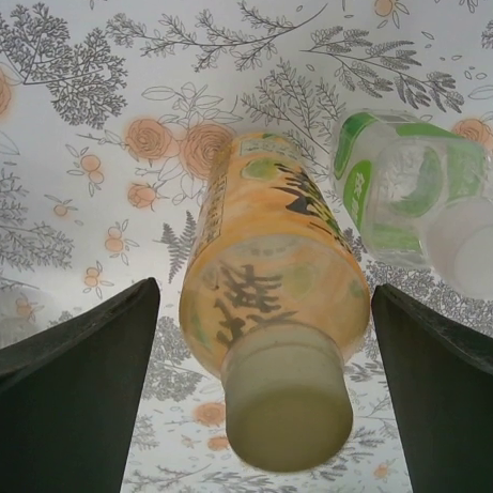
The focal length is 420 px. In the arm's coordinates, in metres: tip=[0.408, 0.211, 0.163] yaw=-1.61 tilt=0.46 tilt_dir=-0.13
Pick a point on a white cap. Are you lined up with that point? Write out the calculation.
White cap: at (290, 412)
Where the gripper would land: (264, 288)
Offset right in the picture ~ 0.004 m
Offset up in the picture ~ 0.002 m
Picture right, in the arm's axes = (cos(yaw), sin(yaw)) = (cos(-1.61), sin(-1.61)) = (-0.039, -0.999)
Picture up, in the arm's axes = (-sin(yaw), cos(yaw)) = (0.999, -0.039)
Move = offset right * picture right + offset up * picture up = 0.004 * (-0.039, -0.999) + 0.002 * (0.999, -0.039) = (0.002, -0.004) m
Target = tip + move = (0.408, 0.211) + (0.002, -0.004) = (0.410, 0.207) m
Distance to move = sqrt(0.002**2 + (-0.004)**2) = 0.004 m
Lined up (within 0.02 m)? 0.004 < 0.02, so yes
